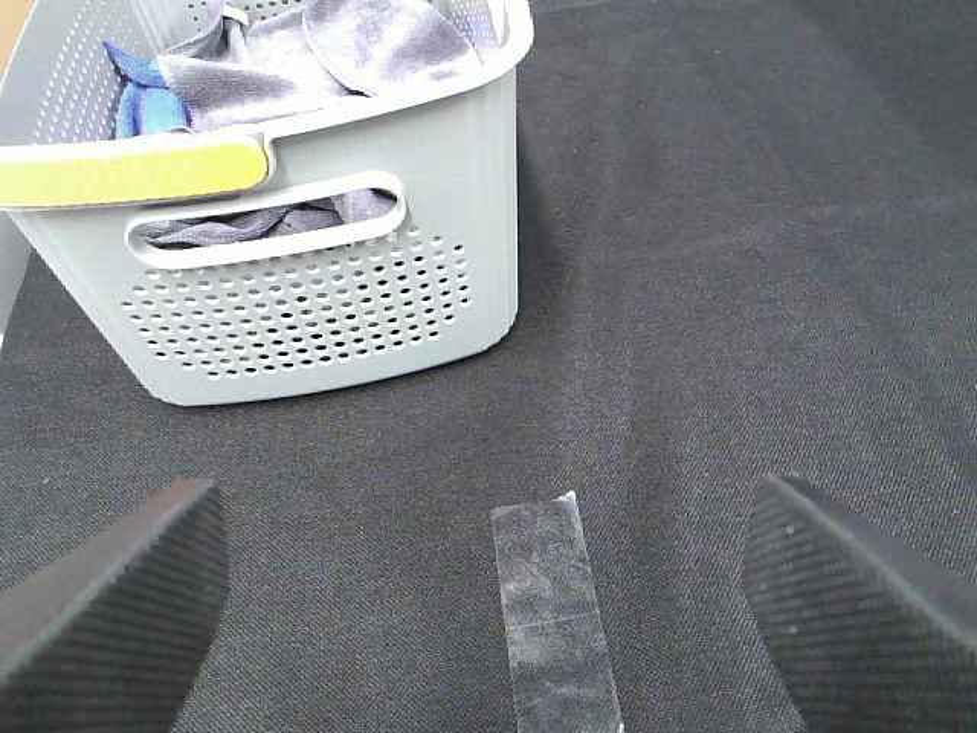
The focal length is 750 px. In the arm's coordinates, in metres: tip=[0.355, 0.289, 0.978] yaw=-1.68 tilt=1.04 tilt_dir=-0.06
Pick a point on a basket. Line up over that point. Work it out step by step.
Basket: at (328, 292)
Spot straight below the gripper: below the picture
Error right in the picture: about -0.090 m
Error up in the picture: about 0.204 m
Picture right, in the arm's axes = (cos(yaw), sin(yaw)) = (cos(-1.68), sin(-1.68)) = (-0.109, -0.994)
Picture up, in the arm's axes = (-sin(yaw), cos(yaw)) = (0.994, -0.109)
Move = error right * picture right + error up * picture up = -0.090 * (-0.109, -0.994) + 0.204 * (0.994, -0.109) = (0.213, 0.067) m
New position = tip + move = (0.355, 0.289) + (0.213, 0.067) = (0.568, 0.356) m
Length of the move = sqrt(0.213^2 + 0.067^2) = 0.223 m
Lined up before moving (within 0.02 m)? 0.223 >= 0.02, so no
